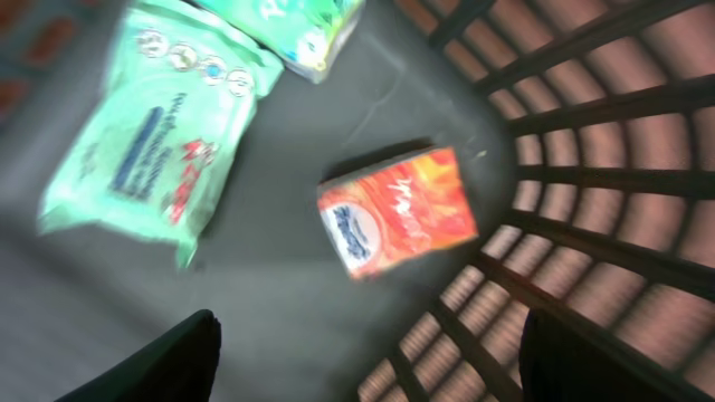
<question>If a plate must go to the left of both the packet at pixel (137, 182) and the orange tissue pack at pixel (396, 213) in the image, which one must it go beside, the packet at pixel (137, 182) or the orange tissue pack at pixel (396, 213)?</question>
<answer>The packet.</answer>
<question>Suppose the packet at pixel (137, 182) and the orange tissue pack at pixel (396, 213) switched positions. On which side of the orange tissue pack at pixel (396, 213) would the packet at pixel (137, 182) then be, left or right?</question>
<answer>Right.</answer>
